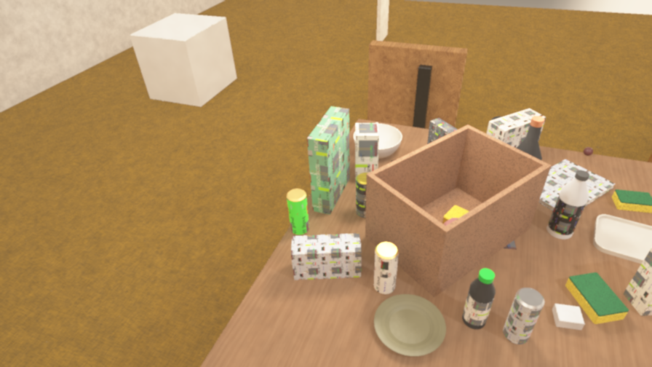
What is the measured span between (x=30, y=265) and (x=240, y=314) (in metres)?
1.602

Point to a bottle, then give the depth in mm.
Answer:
[569, 207], 1095 mm

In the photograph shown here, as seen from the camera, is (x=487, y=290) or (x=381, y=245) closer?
(x=487, y=290)

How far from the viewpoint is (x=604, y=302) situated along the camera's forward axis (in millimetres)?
955

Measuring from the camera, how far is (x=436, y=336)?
933 millimetres

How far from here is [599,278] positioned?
39.69 inches

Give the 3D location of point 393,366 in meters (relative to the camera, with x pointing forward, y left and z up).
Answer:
(0.894, -0.142, -0.385)

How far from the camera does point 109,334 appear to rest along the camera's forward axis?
5.668 feet

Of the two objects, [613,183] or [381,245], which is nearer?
[381,245]

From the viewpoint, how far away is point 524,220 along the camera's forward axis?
3.718 feet

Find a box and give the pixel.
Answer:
(367,147)

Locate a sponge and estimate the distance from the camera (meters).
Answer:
(632, 200), 1.222 meters

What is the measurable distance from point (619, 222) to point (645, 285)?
30.4 cm

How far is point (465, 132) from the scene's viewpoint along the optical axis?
121.5 centimetres

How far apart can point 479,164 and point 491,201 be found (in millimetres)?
296

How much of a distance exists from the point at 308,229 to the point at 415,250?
33.9 cm

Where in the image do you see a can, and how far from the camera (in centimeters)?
[297,211], 115.3 centimeters

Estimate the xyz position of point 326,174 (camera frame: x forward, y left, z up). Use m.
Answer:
(1.185, -0.001, 0.025)

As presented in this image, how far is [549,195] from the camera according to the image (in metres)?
1.282

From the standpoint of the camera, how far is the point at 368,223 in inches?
45.31

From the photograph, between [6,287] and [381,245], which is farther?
[6,287]
